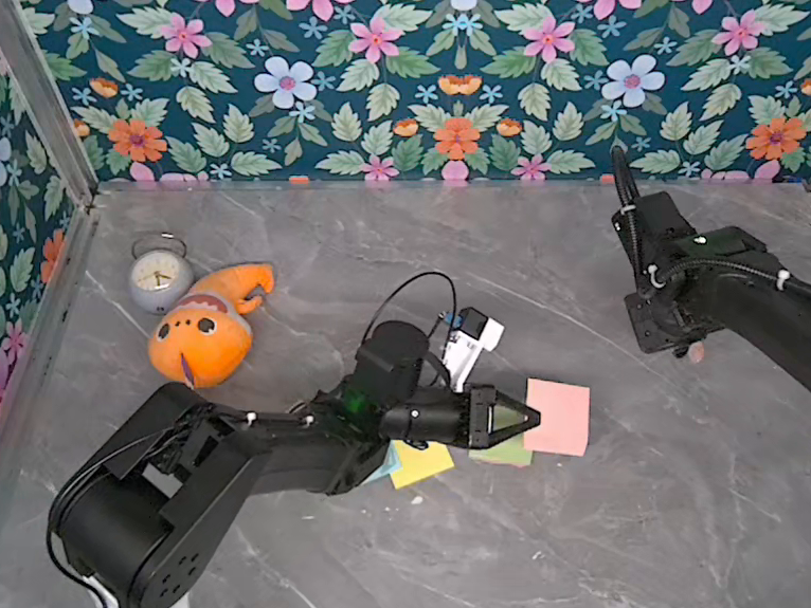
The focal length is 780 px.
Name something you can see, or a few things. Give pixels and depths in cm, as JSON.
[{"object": "small white alarm clock", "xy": [160, 270], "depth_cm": 106.9}]
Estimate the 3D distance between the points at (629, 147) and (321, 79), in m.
0.488
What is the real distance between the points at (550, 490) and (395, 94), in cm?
59.4
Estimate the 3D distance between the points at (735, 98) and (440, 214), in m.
0.468
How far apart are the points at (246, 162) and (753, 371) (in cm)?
80.4
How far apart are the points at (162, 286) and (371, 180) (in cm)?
37.9
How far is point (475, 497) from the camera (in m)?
0.910
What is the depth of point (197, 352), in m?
0.941
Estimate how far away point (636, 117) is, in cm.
117.8
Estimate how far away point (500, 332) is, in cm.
83.3
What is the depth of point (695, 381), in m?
1.011
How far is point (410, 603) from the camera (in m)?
0.838
